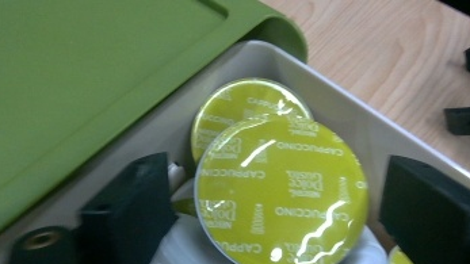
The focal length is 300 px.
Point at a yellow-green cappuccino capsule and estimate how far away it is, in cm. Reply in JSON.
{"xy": [281, 196], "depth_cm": 8.8}
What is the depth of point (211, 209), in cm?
8.7
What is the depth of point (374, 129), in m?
0.11
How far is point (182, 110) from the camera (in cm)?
11.4
